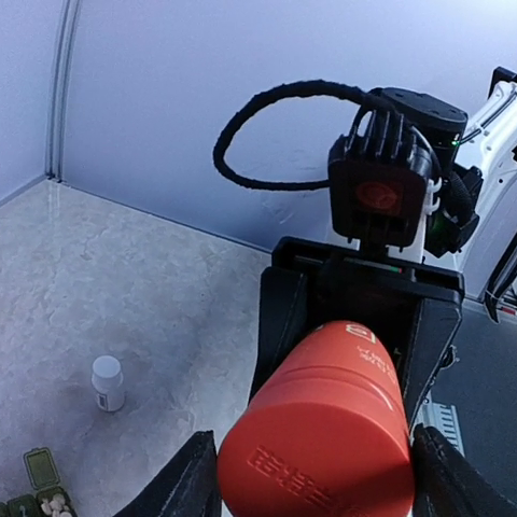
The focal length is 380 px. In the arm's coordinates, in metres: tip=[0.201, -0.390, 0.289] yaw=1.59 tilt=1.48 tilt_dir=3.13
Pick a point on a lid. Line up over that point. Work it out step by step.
Lid: pixel (42, 471)
Where the gripper would land: (315, 447)
Gap right in the image ≈ -0.173 m
Gap up in the image ≈ 0.058 m, ignoring height (the point only appears below the landing spot because of the viewpoint)
Image right, in the arm's axes = (cos(yaw), sin(yaw)) = (cos(1.59), sin(1.59)) = (-0.019, 1.000)
Image up, in the arm's axes = (-sin(yaw), cos(yaw)) = (-1.000, -0.019)
Move = gap right × image right + gap up × image up = -0.173 × (-0.019, 1.000) + 0.058 × (-1.000, -0.019) = (-0.055, -0.174) m
Target = tip + move = (0.201, -0.390) + (-0.055, -0.174) = (0.146, -0.564) m
Length of the move = √((-0.055)² + (-0.174)²) = 0.182 m
Already lined up (within 0.02 m)? 0.182 ≥ 0.02, so no
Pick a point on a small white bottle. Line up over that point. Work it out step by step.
Small white bottle: pixel (107, 371)
Where the gripper would land: (315, 447)
Gap right in the image ≈ -0.139 m
Gap up in the image ≈ 0.168 m
Image right, in the arm's axes = (cos(yaw), sin(yaw)) = (cos(1.59), sin(1.59)) = (-0.019, 1.000)
Image up, in the arm's axes = (-sin(yaw), cos(yaw)) = (-1.000, -0.019)
Move = gap right × image right + gap up × image up = -0.139 × (-0.019, 1.000) + 0.168 × (-1.000, -0.019) = (-0.165, -0.142) m
Target = tip + move = (0.201, -0.390) + (-0.165, -0.142) = (0.036, -0.532) m
Length of the move = √((-0.165)² + (-0.142)²) = 0.218 m
Already lined up (within 0.02 m)? 0.218 ≥ 0.02, so no
